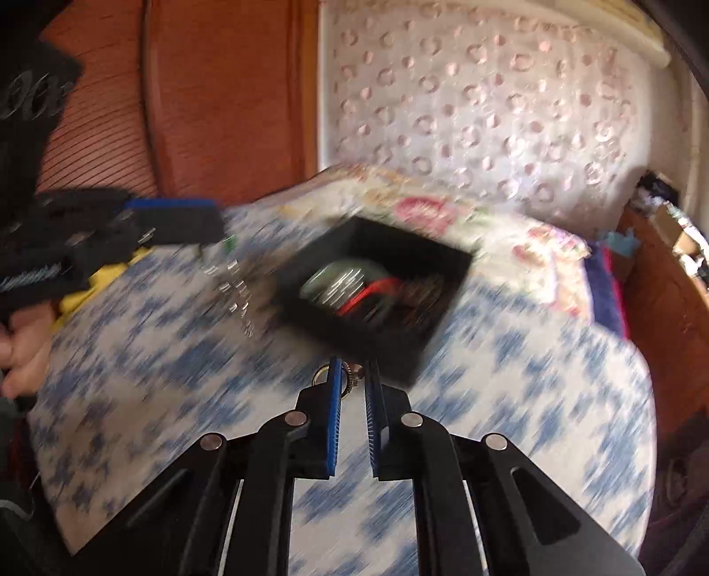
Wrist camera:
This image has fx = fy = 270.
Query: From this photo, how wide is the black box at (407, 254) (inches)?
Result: 5.2
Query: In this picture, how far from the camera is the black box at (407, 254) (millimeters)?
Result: 265
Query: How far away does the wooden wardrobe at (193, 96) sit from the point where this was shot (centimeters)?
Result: 60.8
